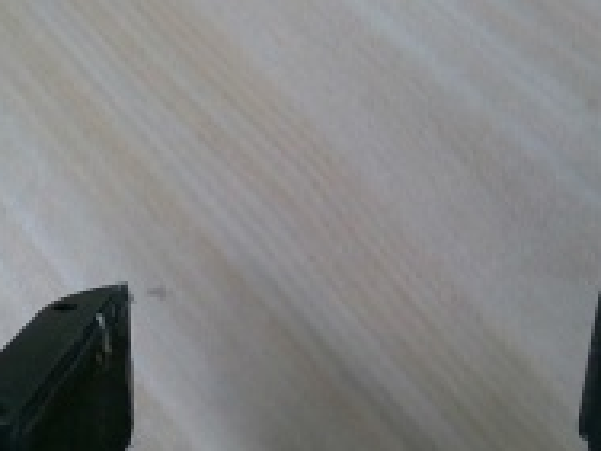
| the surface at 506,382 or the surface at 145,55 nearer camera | surface at 506,382 |
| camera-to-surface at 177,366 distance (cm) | 13.2 |
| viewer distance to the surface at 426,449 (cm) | 12.3 |
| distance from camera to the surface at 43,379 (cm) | 7.0 |
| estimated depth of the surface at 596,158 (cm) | 13.1 |
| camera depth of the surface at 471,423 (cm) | 12.3 |
